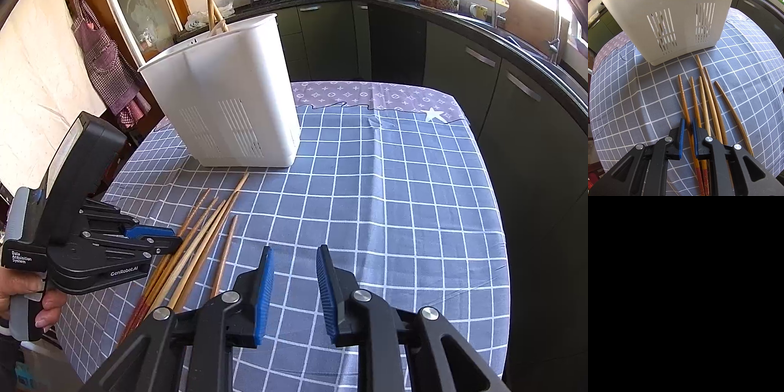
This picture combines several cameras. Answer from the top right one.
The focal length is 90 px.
What's the 3D distance the table at column 628, row 105 to the surface at column 685, row 47, in inches?
=> 5.4 inches.
In this picture, how far from the camera is the surface at column 729, row 134, in inches?
=> 4.8 inches.
Guess how far the table at column 628, row 105 is from the lens. (Unit: inches)
=> 5.5 inches.
What is the direct line distance between the surface at column 683, row 45 and the surface at column 692, row 75, in inches?
=> 1.9 inches.
Say how far the surface at column 756, row 127 is from the surface at column 732, row 105. (Unit: inches)
=> 2.5 inches.
What depth does the camera see the surface at column 692, row 75 at, in inches?
=> 5.7 inches.
